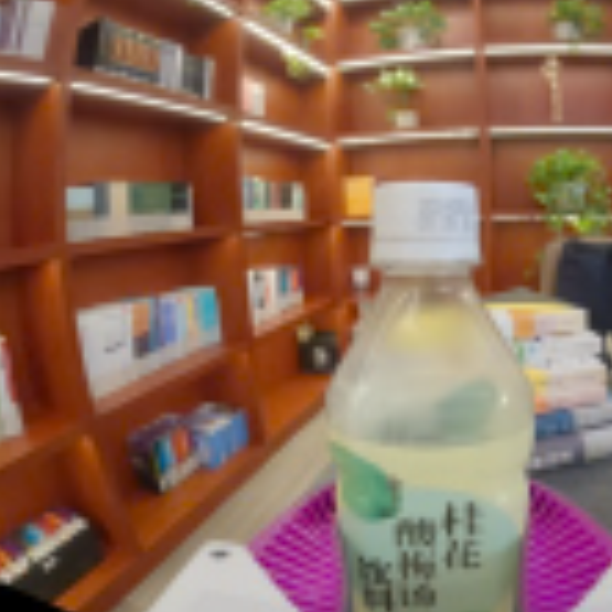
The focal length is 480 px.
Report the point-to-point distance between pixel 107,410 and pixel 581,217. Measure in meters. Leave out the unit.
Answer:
2.08
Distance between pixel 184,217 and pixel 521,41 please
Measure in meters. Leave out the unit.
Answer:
1.89
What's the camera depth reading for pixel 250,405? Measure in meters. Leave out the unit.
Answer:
1.97
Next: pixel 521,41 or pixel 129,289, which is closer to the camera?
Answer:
pixel 129,289
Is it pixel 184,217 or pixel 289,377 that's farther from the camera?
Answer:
pixel 289,377
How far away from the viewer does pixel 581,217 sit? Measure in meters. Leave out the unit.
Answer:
1.94
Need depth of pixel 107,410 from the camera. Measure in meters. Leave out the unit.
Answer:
1.24
